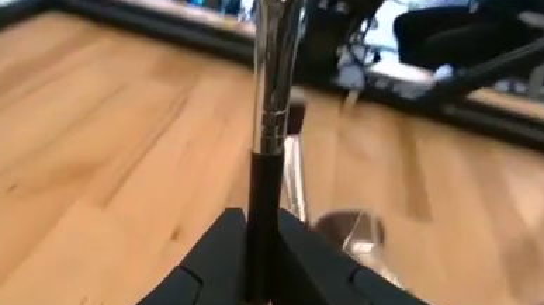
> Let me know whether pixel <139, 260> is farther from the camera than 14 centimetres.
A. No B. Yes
B
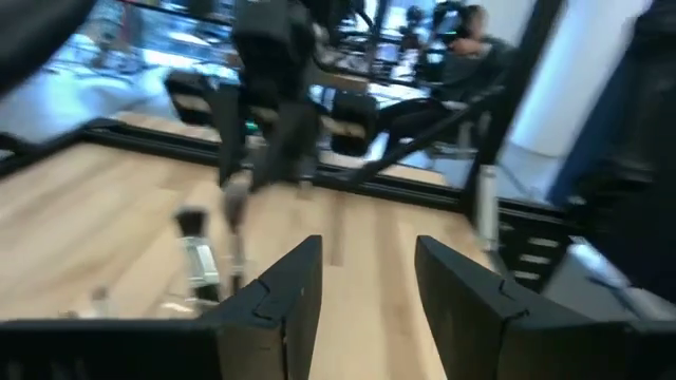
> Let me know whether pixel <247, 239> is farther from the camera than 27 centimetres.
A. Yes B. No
A
